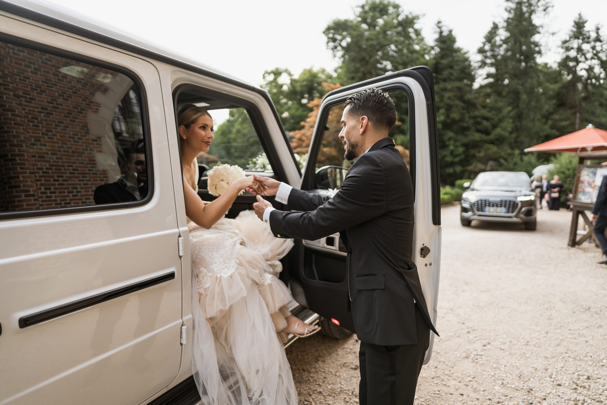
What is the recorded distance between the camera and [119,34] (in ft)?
5.36

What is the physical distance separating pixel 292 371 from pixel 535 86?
3696 centimetres

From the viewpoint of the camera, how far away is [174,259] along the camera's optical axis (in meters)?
1.85

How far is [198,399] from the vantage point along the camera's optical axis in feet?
6.41

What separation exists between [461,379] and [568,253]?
651 centimetres

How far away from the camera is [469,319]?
14.8 feet

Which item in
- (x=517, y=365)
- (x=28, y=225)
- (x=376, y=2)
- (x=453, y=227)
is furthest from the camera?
(x=376, y=2)

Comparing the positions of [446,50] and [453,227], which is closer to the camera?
[453,227]

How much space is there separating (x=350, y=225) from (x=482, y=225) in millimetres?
11736

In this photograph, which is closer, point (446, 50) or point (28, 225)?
point (28, 225)

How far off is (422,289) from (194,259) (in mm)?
1422

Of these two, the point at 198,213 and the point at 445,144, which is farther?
the point at 445,144

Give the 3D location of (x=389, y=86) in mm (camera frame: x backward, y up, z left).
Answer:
(-2184, 728, -540)

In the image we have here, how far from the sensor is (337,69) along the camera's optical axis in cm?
2864

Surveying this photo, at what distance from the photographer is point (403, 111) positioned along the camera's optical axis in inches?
1030

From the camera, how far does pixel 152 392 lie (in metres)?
1.80

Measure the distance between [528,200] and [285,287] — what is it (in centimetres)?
1030

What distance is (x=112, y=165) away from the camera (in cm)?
167

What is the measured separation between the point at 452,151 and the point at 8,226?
30.3m

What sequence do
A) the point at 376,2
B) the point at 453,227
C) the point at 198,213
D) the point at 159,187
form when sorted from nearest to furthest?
the point at 159,187
the point at 198,213
the point at 453,227
the point at 376,2

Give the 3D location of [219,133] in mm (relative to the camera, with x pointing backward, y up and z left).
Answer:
(-3268, 642, 783)

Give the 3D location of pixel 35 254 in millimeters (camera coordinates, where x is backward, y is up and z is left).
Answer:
(-1298, -195, 999)

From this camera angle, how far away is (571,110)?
33.0m
